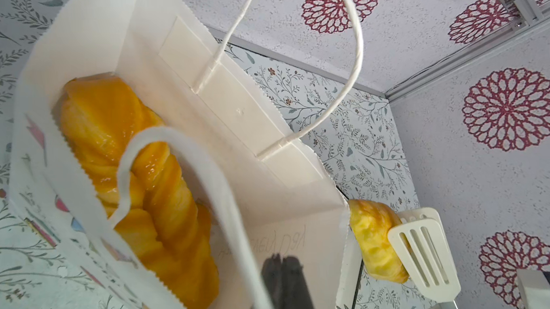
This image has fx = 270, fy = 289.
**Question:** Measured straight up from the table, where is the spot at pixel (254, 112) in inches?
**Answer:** 10 inches

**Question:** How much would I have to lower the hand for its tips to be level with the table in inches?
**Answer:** 13 inches

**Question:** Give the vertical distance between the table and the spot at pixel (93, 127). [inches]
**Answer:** 7 inches

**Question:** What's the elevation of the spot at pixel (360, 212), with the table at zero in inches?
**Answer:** 8 inches

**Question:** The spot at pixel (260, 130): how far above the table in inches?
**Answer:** 10 inches

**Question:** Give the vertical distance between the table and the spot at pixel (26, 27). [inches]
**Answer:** 0 inches

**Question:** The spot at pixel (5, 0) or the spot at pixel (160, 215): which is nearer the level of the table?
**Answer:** the spot at pixel (5, 0)

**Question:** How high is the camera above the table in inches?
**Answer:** 16 inches

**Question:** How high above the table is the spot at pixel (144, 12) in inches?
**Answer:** 10 inches

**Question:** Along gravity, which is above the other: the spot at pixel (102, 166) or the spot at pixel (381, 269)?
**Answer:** the spot at pixel (381, 269)

